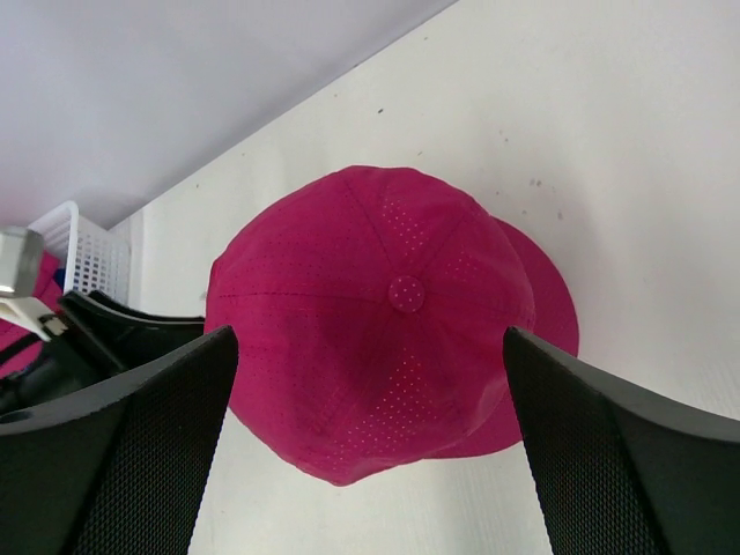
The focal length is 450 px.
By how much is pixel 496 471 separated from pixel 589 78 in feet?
1.088

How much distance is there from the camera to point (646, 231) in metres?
0.329

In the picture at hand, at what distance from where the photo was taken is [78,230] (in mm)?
640

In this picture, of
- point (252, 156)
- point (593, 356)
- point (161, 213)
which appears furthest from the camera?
point (161, 213)

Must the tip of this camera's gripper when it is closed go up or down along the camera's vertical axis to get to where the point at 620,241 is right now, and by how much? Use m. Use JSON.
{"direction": "up", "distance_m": 0.047}

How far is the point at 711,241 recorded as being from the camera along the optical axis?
0.306 metres

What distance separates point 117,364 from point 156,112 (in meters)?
0.419

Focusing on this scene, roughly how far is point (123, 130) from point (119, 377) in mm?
601

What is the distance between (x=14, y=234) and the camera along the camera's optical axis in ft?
0.860

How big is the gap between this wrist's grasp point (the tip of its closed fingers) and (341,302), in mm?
35

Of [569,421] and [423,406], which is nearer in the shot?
[569,421]

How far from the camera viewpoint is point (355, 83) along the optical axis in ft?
1.719

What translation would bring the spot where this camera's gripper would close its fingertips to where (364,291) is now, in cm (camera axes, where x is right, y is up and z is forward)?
(-0.3, 1.2, 3.2)

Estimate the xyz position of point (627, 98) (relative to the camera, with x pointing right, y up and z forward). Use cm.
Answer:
(20.0, 14.4, 35.5)

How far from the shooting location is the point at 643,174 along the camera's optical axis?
1.110ft

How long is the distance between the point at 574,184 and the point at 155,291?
0.586 metres

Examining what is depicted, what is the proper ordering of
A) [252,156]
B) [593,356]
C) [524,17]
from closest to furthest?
[593,356] → [524,17] → [252,156]

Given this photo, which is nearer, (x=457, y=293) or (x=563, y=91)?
(x=457, y=293)

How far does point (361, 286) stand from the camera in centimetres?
18.2

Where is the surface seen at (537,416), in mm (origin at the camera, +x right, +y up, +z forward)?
(43, -36, 119)

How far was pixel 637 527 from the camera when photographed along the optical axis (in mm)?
75

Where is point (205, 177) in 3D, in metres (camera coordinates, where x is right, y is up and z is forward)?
(-0.249, 0.151, 0.658)

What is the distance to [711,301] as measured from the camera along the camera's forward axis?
0.300m

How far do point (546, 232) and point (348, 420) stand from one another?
0.257 m

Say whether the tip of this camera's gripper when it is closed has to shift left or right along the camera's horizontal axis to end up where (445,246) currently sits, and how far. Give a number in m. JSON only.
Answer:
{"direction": "right", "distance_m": 0.031}

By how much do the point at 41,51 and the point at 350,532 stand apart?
0.572m

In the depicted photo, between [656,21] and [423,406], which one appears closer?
[423,406]
